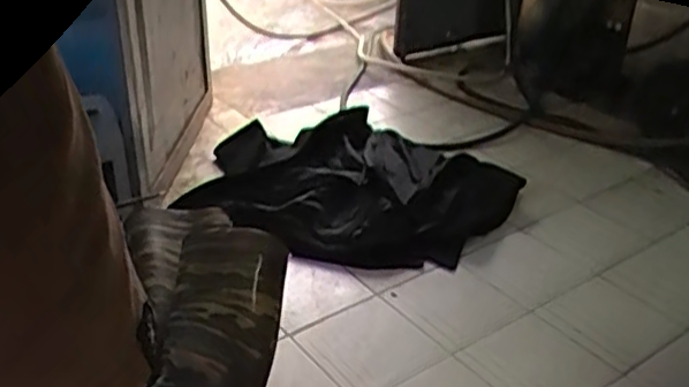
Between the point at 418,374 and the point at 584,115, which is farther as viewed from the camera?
the point at 584,115

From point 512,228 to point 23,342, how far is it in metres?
1.533

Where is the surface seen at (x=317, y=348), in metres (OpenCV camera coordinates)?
(-0.046, 0.263, 1.253)

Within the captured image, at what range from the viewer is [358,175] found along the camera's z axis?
1.631 metres

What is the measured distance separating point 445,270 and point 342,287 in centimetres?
21.0

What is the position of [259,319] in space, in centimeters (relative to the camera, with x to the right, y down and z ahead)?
(-12.7, 18.9, 110.4)

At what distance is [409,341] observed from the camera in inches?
51.07

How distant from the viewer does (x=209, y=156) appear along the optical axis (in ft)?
6.129

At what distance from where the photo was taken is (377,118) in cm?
207.0

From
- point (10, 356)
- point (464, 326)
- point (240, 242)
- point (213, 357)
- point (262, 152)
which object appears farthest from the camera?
point (262, 152)

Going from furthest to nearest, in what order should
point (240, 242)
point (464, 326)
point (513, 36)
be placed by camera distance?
point (513, 36) → point (464, 326) → point (240, 242)

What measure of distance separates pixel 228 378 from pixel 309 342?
0.240 m

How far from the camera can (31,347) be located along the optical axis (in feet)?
0.910

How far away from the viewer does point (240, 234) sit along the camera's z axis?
3.938ft

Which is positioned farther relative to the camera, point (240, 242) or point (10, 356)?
point (240, 242)

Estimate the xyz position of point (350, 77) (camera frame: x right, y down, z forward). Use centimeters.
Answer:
(2.1, -37.6, 239.2)

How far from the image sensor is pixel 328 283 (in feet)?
4.677

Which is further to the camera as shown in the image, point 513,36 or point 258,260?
point 513,36

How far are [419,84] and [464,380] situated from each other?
1.280 m

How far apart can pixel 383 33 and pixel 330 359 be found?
1839 mm

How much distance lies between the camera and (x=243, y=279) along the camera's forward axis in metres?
1.129

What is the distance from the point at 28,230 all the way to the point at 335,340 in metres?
1.036

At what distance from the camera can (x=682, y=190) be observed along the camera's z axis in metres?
1.913
